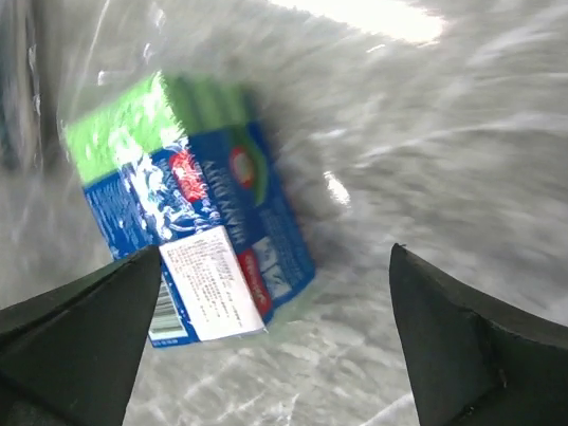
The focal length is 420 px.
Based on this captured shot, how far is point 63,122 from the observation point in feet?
0.960

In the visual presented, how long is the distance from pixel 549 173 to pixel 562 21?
0.197 feet

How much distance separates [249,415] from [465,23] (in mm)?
271

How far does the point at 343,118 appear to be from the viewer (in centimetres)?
20.5

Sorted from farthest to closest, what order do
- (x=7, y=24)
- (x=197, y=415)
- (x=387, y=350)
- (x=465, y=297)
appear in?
(x=197, y=415) > (x=7, y=24) > (x=387, y=350) > (x=465, y=297)

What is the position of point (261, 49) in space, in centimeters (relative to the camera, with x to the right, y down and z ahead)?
(-1.2, -8.5, 21.4)

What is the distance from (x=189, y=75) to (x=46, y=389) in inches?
7.60

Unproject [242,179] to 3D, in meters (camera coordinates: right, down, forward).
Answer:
(-0.019, -0.016, 0.194)

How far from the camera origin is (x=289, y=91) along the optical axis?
214 mm

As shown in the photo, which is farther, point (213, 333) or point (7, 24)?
point (7, 24)

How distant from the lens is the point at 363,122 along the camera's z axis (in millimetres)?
201

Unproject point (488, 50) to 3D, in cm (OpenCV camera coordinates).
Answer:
(8.5, -6.8, 17.0)

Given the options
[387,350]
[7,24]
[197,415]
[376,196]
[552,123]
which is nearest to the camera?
[552,123]

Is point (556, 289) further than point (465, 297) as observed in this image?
Yes

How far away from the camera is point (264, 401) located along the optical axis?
28.1cm

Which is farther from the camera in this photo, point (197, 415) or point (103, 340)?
point (197, 415)

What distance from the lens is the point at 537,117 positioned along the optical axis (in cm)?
16.9

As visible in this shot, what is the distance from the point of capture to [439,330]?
0.327 feet

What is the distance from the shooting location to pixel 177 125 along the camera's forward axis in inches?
6.74

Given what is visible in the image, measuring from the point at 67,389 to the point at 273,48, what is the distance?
177mm

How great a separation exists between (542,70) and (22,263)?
40.2cm

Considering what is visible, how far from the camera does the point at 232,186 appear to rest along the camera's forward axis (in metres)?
0.186

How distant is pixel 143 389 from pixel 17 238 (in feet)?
0.553
